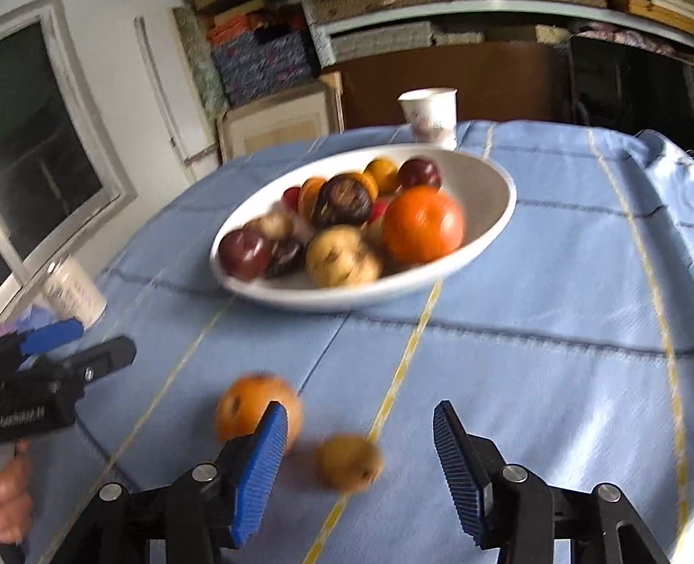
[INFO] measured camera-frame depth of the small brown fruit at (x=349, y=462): 12.1 centimetres.
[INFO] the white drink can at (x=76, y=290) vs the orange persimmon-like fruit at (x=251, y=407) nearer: The orange persimmon-like fruit.
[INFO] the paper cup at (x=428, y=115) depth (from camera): 38.0 centimetres.
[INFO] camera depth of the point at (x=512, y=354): 16.1 centimetres.
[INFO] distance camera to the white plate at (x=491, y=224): 20.5 centimetres.
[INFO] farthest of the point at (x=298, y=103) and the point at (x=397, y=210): The point at (x=298, y=103).
